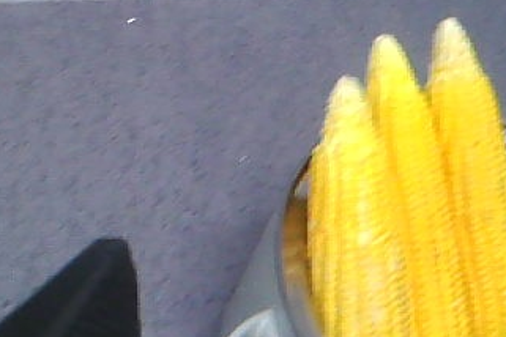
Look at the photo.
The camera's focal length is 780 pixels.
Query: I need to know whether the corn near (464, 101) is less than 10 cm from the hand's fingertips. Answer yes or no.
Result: No.
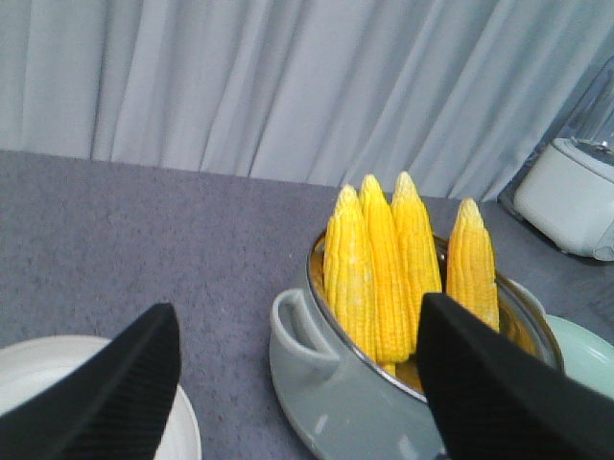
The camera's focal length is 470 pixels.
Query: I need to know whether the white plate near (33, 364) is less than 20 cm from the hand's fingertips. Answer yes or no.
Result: No.
